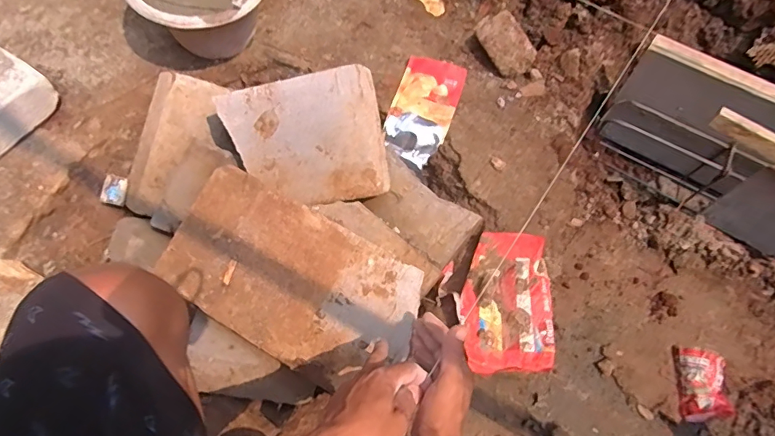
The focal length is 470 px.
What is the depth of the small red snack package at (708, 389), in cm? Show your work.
Endpoints: (700, 347), (700, 422)
Real size ≈ 10.6 cm
Size in pixels = 422 - 347 = 75 px
Depth = focal length * real size / size in pixels = 470 * 10.6 / 75 = 66.4 cm
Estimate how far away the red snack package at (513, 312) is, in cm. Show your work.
Endpoints: (500, 232), (511, 371)
Real size ≈ 22.4 cm
Size in pixels = sqrt((511 - 500)^2 + (371 - 232)^2) = 139 px
Depth = focal length * real size / size in pixels = 470 * 22.4 / 139 = 75.7 cm
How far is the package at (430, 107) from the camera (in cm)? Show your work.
Endpoints: (450, 62), (408, 166)
Real size ≈ 21.6 cm
Size in pixels = sqrt((450 - 408)^2 + (166 - 62)^2) = 112 px
Depth = focal length * real size / size in pixels = 470 * 21.6 / 112 = 90.6 cm
